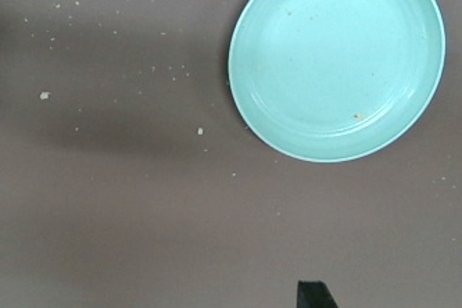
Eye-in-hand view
Question: Should the gripper go down or up in the frame to narrow its gap to the blue plate at (340, 45)?
Answer: up

Question: Based on the image, should the gripper go left or right to retreat from the blue plate at (340, 45)?
Answer: left

